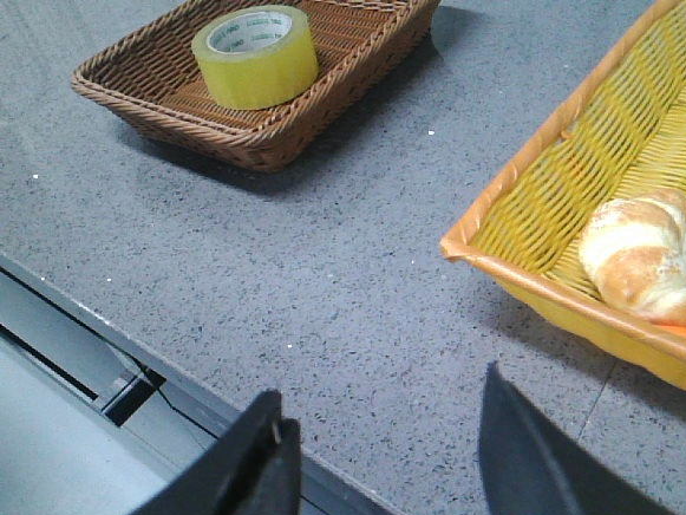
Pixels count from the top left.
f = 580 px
Work out how the tool tip must move in its own frame to touch the yellow basket at pixel (662, 115). No need to be exact. right by 22 centimetres, up by 2 centimetres, forward by 38 centimetres
